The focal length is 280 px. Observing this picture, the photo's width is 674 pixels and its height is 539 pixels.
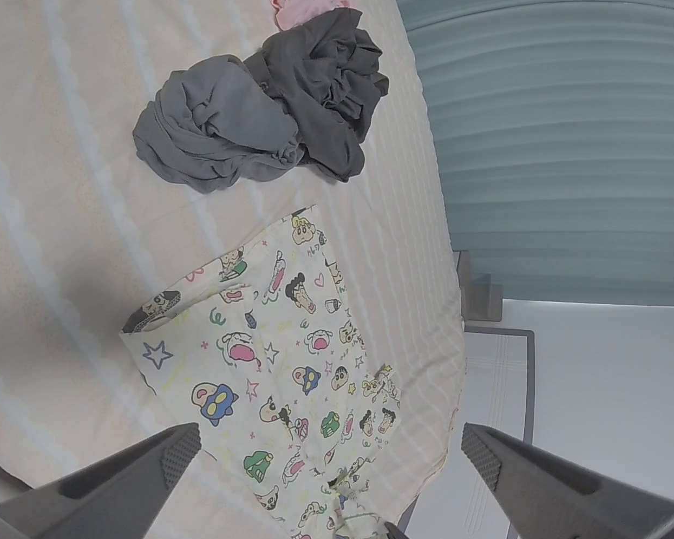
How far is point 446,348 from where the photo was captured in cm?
103.1

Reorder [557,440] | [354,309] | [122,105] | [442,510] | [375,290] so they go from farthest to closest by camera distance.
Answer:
[557,440] > [442,510] > [375,290] > [354,309] > [122,105]

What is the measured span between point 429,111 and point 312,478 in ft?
5.24

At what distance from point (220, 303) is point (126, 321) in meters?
0.09

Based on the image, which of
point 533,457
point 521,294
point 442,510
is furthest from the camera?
point 521,294

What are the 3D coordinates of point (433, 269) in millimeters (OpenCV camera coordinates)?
(374, -2, 1055)

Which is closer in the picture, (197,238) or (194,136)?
(194,136)

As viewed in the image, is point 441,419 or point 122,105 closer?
point 122,105

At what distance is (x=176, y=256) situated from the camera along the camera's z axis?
0.24m

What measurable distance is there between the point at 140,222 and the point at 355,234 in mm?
380

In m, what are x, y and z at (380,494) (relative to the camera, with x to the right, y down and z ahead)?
(0.125, 0.614, 0.623)

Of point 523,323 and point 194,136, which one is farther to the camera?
point 523,323

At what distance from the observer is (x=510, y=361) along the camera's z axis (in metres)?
1.36

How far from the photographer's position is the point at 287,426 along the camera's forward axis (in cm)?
33.3

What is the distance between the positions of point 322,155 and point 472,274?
1.78m

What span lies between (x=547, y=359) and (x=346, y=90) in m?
1.63

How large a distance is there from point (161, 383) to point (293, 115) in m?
0.30

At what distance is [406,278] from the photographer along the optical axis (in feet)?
2.56

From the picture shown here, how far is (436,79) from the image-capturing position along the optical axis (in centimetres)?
121.6

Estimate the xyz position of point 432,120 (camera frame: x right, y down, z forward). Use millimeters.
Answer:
(503, -791, 1360)

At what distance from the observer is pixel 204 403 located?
0.776 ft

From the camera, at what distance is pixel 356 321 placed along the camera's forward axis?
526 millimetres

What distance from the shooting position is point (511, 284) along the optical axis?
172.8 cm
